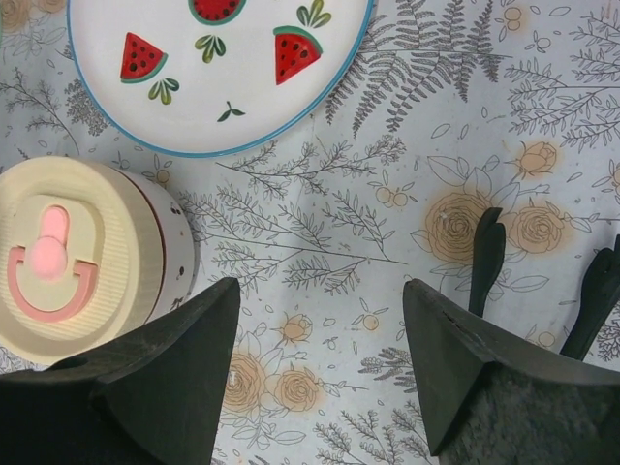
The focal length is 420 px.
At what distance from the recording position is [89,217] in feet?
0.739

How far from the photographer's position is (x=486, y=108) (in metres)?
0.237

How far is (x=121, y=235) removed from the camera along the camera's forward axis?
0.224 m

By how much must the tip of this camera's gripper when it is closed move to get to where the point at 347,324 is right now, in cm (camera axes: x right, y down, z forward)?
(1.9, 3.6, 10.6)

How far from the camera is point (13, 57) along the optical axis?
1.056 feet

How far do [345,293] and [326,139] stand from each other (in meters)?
0.095

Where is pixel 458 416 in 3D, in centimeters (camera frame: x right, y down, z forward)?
(3.1, 3.9, 8.7)

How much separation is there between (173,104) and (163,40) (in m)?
0.045

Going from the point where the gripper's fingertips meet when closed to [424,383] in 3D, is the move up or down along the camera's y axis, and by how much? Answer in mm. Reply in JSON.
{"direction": "down", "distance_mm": 23}

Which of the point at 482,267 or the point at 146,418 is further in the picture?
the point at 482,267

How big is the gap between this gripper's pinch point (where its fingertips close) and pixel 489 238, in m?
0.100

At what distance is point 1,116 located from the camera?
1.063 ft

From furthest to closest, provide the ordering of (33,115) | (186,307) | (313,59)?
(33,115), (313,59), (186,307)

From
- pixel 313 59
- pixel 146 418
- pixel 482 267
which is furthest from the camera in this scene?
pixel 313 59

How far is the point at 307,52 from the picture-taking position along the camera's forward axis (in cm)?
25.4

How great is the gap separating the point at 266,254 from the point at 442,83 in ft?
0.485

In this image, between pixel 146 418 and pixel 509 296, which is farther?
pixel 509 296

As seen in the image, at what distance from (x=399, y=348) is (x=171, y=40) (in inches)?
9.67

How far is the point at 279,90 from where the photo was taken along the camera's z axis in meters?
0.258

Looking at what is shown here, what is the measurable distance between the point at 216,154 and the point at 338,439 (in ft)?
0.620

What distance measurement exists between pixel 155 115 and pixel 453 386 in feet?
0.834

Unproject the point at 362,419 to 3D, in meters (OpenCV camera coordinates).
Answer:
(0.032, 0.114, 0.252)

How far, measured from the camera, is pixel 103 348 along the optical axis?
8.7cm

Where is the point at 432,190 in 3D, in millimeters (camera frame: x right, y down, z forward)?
(72, -25, 244)

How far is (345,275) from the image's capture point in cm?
25.6

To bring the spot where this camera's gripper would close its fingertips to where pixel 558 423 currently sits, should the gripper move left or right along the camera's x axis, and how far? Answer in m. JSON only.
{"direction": "right", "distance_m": 0.027}

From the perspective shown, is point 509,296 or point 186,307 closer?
point 186,307
